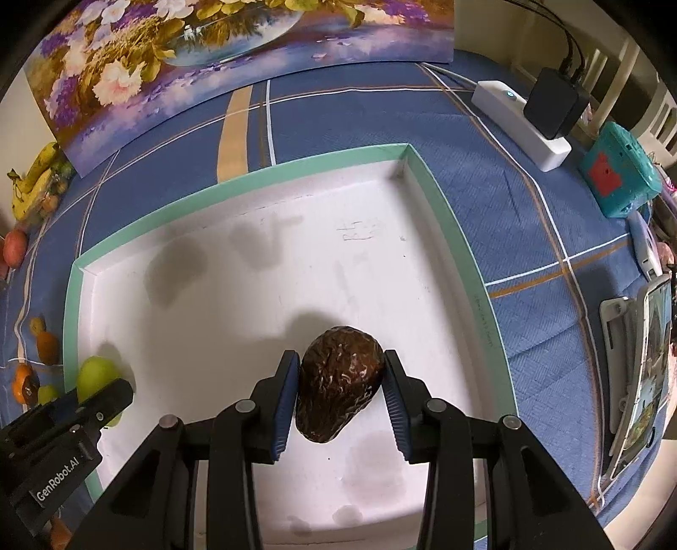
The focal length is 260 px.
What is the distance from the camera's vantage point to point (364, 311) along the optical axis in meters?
0.140

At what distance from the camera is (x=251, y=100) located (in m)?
0.214

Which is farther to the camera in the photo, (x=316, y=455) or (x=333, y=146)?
(x=333, y=146)

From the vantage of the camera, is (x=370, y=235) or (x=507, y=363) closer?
(x=507, y=363)

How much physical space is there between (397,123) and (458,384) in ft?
0.665

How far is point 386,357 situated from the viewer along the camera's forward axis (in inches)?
4.27

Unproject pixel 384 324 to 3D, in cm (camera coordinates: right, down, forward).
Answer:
(2.6, 1.8, 13.7)

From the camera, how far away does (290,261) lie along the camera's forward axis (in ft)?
0.500

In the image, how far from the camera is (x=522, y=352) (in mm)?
127

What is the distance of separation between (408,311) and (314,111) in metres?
0.191

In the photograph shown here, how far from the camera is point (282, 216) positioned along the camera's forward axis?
162mm

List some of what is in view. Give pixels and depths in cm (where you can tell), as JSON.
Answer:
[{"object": "white power strip", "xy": [520, 122], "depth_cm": 16.1}, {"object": "black charger", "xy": [554, 103]}, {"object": "teal gadget", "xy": [617, 173]}, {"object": "dark brown avocado", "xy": [338, 380], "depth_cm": 9.8}]

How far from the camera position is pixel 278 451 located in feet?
0.213

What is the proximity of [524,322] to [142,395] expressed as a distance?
25.8 cm

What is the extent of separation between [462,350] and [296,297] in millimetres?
97

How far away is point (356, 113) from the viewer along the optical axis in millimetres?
190

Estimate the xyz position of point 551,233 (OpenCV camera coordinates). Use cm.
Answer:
(16.5, -4.4, 14.6)
